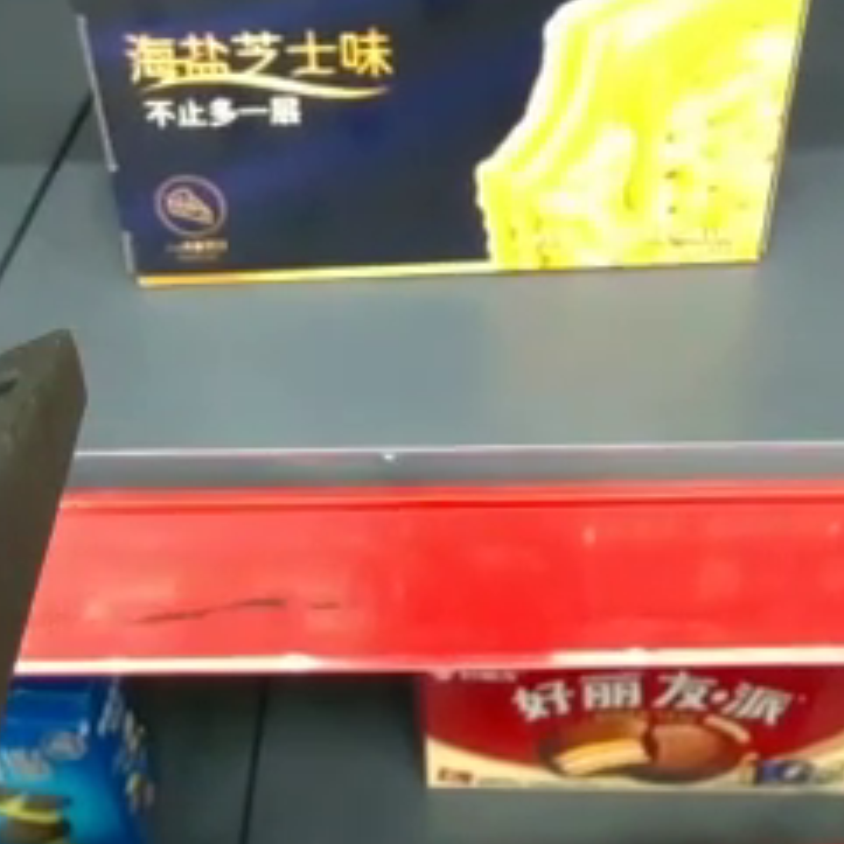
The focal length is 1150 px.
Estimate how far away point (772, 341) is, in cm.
27.8
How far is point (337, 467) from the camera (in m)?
0.248
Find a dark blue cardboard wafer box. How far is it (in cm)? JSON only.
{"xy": [443, 5], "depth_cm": 26.3}
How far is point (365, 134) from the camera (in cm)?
28.2
